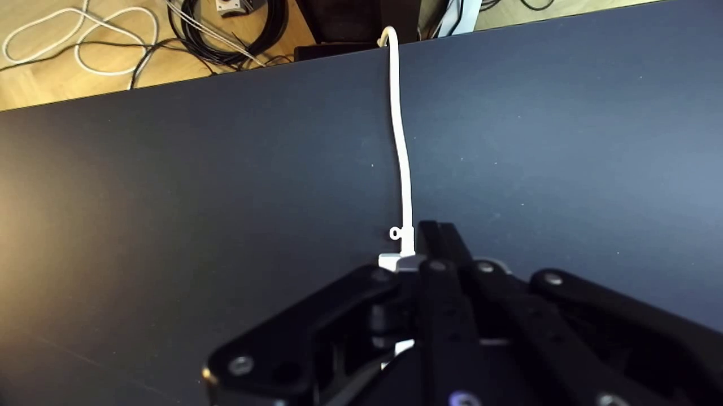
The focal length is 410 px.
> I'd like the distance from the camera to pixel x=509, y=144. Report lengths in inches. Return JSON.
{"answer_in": 17.8}
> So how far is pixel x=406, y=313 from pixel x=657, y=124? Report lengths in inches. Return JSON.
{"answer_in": 17.8}
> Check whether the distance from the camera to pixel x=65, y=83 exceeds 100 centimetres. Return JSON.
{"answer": true}
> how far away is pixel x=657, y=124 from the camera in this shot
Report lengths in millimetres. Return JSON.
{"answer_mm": 442}
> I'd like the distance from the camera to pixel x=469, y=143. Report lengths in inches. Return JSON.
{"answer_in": 17.9}
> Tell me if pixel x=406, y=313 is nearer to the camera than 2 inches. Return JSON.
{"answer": false}
